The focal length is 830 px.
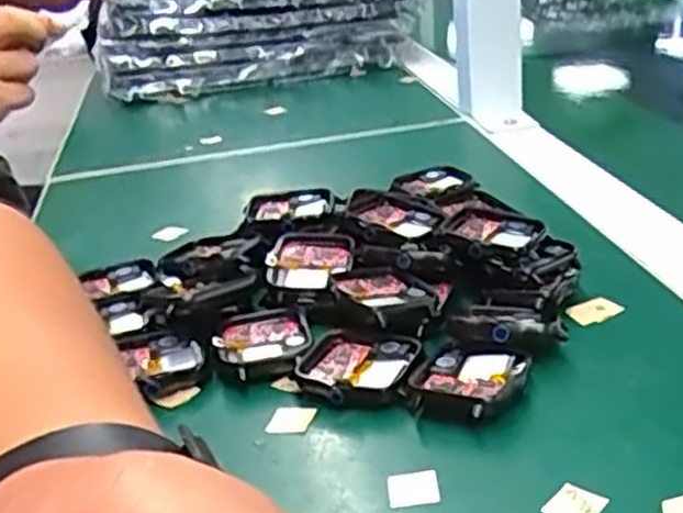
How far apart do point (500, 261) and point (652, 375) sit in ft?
0.278

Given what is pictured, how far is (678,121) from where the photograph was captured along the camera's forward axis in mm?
1537

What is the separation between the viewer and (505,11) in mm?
616

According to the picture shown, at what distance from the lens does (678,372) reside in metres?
0.293

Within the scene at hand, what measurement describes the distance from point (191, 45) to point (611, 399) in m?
0.603

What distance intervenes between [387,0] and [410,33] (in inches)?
1.37

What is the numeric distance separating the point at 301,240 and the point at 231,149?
0.848ft

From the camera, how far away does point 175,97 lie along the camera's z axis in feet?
2.655

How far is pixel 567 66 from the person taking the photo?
1.688 meters

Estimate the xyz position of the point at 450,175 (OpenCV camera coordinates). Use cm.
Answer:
(6.6, -4.6, 49.6)

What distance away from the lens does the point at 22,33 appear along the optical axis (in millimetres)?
776

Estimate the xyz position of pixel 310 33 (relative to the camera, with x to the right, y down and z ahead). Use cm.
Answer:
(-2.2, -19.9, 81.0)

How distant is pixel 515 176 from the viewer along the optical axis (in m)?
0.528

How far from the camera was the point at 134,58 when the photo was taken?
792 mm

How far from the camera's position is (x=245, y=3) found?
2.572ft

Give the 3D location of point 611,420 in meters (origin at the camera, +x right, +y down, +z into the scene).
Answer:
(0.093, 0.056, 0.272)
